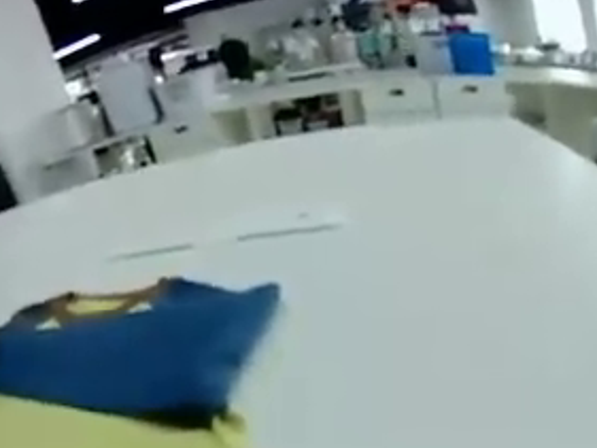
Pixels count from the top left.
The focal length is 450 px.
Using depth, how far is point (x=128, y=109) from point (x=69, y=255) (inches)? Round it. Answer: 80
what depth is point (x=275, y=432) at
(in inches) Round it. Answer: 9
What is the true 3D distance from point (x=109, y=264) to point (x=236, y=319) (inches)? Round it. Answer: 11
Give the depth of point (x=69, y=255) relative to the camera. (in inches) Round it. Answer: 24
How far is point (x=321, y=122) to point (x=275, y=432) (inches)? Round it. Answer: 199
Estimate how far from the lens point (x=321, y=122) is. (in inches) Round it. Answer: 202
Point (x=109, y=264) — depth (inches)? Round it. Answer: 21
